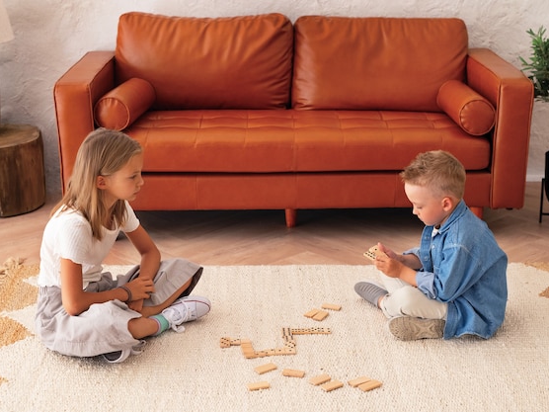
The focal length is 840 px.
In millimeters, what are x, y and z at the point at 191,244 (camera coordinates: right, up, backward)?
(-347, -160, -3511)

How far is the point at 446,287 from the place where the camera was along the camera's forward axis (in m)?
2.53

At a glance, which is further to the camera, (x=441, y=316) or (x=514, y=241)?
(x=514, y=241)

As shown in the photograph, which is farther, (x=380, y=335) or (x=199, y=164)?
(x=199, y=164)

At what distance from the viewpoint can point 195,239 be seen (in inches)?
141

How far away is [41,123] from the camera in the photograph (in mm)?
4280

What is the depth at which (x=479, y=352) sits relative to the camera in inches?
99.8

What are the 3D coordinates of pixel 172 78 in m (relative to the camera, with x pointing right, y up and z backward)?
(-0.47, 0.58, -3.88)

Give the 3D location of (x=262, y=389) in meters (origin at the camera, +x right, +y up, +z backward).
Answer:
(-0.03, -0.50, -2.32)

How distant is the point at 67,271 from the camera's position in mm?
2425

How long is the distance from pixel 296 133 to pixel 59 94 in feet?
3.17

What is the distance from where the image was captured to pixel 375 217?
3829 millimetres

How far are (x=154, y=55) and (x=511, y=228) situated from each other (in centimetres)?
178

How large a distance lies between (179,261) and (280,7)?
1.85 meters

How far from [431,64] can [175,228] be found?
55.0 inches

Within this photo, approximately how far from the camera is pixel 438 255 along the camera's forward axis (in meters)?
2.60

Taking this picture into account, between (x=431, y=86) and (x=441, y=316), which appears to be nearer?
(x=441, y=316)

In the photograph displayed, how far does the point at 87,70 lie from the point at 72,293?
1.45 metres

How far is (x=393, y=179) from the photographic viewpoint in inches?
137

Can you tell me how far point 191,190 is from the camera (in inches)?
137

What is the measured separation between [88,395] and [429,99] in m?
2.23
